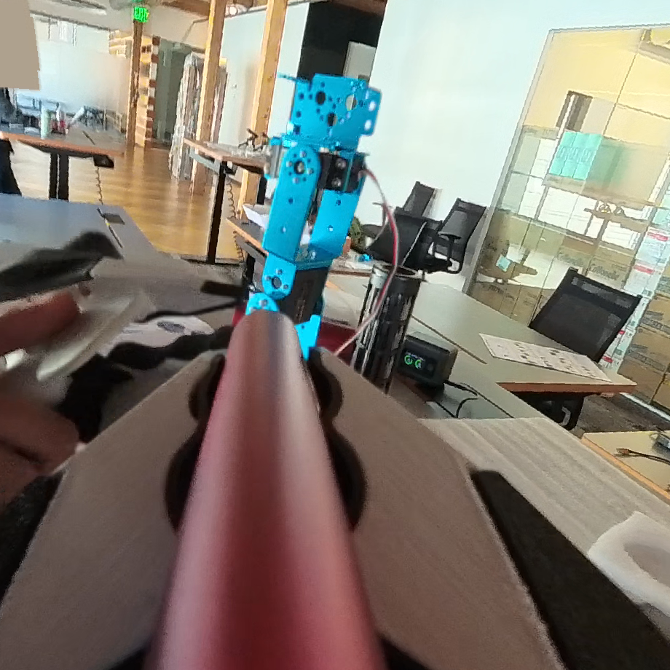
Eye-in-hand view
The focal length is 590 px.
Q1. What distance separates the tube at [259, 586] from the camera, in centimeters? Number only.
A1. 5.7

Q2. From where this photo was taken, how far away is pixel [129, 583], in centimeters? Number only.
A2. 6.9

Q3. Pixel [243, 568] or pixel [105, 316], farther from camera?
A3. pixel [105, 316]

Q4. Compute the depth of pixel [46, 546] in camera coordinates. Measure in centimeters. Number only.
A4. 7.3

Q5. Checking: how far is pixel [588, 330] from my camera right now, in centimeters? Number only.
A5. 274.0

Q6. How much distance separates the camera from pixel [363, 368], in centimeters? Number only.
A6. 69.6

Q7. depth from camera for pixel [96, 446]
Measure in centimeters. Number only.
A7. 9.4

